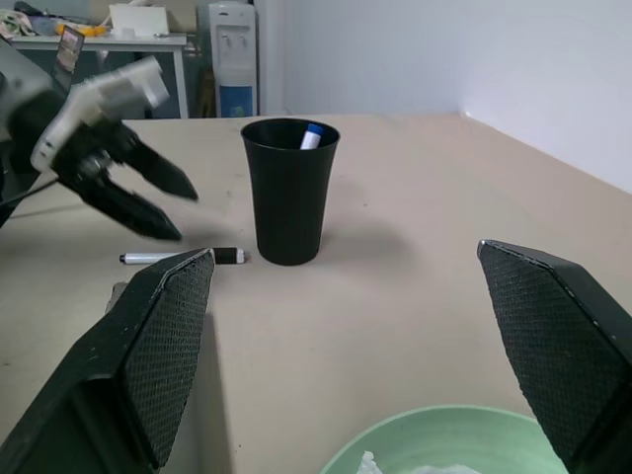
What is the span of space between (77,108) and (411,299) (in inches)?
11.42

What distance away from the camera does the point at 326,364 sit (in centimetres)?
26.5

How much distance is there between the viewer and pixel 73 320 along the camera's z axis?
0.284 meters

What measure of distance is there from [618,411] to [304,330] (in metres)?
0.242

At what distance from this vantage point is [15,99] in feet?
0.886

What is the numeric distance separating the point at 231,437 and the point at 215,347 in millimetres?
69

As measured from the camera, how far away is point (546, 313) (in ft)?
0.240

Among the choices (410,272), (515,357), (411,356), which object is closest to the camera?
(515,357)

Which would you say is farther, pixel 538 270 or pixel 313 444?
pixel 313 444

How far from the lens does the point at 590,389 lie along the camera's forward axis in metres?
0.063

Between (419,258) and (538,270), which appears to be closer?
(538,270)

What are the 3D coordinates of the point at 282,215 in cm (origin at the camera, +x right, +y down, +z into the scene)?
(-2.1, -1.9, 33.1)

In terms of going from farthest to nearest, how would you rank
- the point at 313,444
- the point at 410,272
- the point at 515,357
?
the point at 410,272 → the point at 313,444 → the point at 515,357

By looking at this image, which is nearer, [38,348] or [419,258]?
[38,348]

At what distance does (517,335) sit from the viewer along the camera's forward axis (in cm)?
8.3

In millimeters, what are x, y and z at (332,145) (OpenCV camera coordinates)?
(20, -74, 308)

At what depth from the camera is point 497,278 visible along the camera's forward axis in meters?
0.093

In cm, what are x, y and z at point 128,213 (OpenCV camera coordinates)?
(-13.8, -1.9, 29.9)

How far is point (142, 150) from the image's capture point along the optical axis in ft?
1.065

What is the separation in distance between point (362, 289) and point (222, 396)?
0.489 ft

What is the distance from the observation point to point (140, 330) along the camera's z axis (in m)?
0.063

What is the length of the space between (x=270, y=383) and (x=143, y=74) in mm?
222
